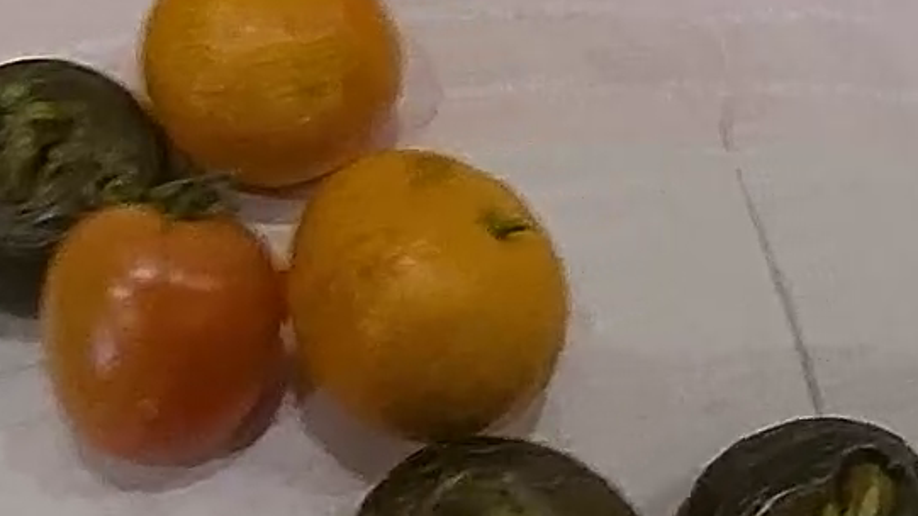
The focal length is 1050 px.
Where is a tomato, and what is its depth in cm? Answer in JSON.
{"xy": [162, 331], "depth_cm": 12.0}
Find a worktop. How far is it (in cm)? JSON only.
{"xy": [873, 36], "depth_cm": 19.0}
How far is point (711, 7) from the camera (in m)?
0.190
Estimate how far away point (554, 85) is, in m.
0.176
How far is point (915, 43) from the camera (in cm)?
19.1
